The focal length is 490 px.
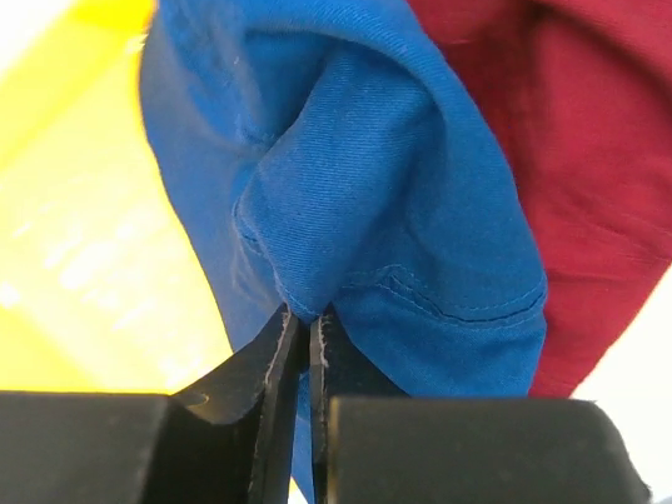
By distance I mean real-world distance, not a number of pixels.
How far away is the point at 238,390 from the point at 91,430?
4.9cm

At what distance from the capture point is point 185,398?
0.243ft

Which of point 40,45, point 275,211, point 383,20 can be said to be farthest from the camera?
point 40,45

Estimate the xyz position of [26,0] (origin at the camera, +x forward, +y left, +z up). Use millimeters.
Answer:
(246, 158, 129)

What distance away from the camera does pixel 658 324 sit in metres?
0.30

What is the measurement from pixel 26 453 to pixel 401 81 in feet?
0.34

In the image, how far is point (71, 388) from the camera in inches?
11.70

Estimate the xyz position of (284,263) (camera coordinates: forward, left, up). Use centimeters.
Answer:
(12.4, 1.3, -0.3)

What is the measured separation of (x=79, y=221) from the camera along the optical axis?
0.28 metres

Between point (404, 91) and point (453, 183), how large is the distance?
26 millimetres

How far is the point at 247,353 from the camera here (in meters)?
0.10

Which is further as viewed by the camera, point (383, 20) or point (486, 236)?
point (486, 236)

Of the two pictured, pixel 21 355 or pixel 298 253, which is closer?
pixel 298 253

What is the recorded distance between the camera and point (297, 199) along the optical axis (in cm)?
12.2

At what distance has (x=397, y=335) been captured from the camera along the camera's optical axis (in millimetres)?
146

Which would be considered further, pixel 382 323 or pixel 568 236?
pixel 568 236

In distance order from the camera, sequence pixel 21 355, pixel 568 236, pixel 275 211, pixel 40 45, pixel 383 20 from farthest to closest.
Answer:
1. pixel 21 355
2. pixel 40 45
3. pixel 568 236
4. pixel 275 211
5. pixel 383 20

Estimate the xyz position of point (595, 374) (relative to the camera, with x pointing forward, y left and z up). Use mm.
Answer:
(306, -162, -77)

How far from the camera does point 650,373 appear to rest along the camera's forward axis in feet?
1.00

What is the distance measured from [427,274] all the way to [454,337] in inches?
0.85

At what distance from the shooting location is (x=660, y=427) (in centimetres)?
31.6

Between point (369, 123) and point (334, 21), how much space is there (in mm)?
23

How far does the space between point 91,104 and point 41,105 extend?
0.94 inches
